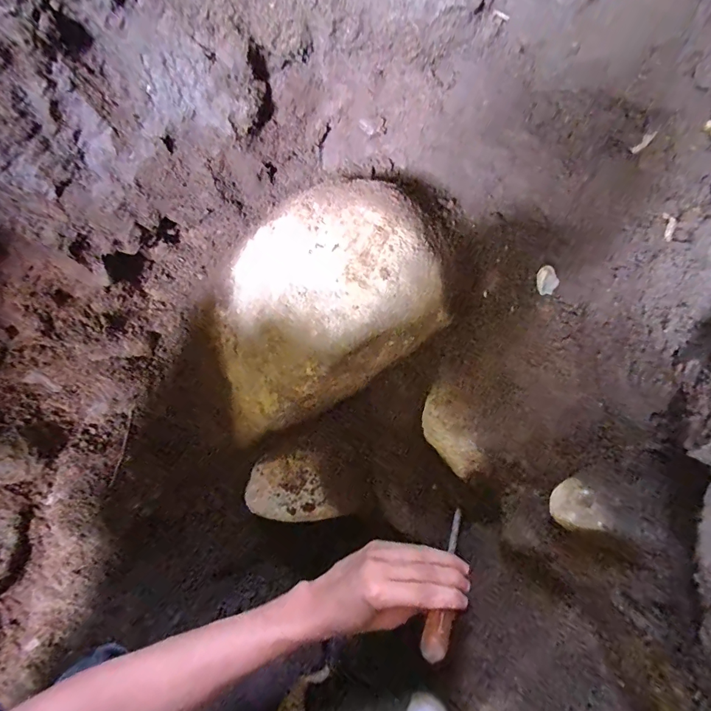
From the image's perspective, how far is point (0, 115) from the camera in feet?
1.143

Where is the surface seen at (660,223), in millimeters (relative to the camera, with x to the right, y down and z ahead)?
(250, -108, 332)

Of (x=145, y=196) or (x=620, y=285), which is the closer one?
(x=620, y=285)

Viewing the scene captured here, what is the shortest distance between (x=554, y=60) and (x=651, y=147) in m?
0.112

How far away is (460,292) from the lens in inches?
18.22

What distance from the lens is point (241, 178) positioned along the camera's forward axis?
479mm

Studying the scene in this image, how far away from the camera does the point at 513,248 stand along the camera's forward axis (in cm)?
46.8

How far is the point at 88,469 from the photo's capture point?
1.636 ft

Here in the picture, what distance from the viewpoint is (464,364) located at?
44.7 cm

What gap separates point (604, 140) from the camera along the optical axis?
0.360 metres

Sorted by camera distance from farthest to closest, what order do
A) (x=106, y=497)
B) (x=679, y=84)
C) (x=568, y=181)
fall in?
(x=106, y=497), (x=568, y=181), (x=679, y=84)

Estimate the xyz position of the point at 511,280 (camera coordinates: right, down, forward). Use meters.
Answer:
(0.178, -0.085, 0.461)

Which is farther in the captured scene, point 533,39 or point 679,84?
point 533,39

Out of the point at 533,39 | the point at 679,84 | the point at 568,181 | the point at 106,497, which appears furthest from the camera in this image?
the point at 106,497

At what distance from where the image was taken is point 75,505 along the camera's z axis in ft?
1.583

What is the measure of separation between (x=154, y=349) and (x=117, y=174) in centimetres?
22.5

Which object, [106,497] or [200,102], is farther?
[106,497]

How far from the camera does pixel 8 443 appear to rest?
474 mm

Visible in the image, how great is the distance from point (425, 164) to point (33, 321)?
0.491 m

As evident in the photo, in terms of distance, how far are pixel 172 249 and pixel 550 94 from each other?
0.474 meters

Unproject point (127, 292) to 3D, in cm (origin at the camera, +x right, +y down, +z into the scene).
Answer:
(-29.8, -8.2, 52.8)

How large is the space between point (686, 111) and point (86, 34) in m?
0.509

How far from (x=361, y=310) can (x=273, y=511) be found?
10.78 inches
